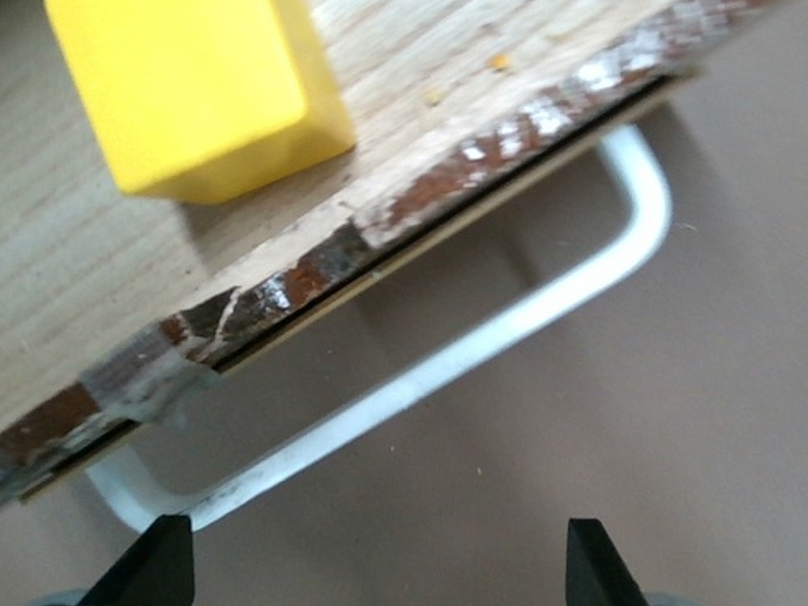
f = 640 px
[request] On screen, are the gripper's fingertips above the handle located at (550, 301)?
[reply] No
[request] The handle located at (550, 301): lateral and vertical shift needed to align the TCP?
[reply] Right 4.2 cm, up 6.2 cm
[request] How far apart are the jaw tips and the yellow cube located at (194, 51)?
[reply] 12.6 cm
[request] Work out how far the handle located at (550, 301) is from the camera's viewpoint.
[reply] 15.6 cm
